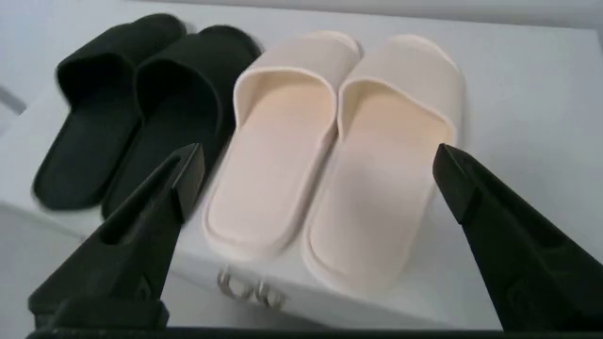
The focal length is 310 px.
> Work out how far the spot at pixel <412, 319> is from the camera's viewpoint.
approx. 24.8 centimeters
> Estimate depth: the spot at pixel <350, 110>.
approx. 30.1 centimeters
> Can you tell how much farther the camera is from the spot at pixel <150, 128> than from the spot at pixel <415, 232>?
approx. 5.0 centimeters
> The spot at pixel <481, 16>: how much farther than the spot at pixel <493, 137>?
approx. 7.8 centimeters
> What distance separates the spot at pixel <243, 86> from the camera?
approx. 29.6 centimeters
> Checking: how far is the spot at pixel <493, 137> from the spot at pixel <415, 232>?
approx. 13.1 centimeters
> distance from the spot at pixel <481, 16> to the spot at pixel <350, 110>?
approx. 23.3 centimeters
